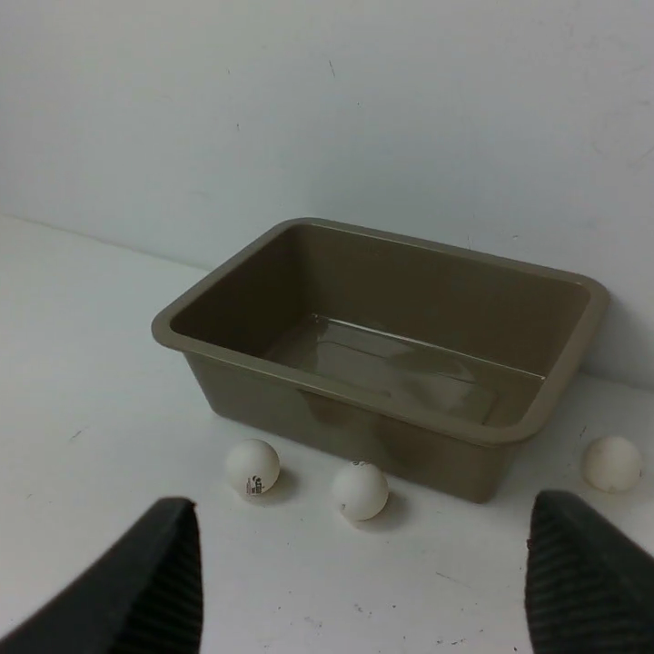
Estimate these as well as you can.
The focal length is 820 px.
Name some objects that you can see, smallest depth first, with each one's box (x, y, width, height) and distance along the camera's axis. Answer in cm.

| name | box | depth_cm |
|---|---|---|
| white ball | [332, 461, 58, 60] | 55.4 |
| white ball | [581, 436, 62, 57] | 57.2 |
| white ball | [225, 439, 55, 57] | 58.1 |
| brown plastic bin | [153, 219, 456, 283] | 72.9 |

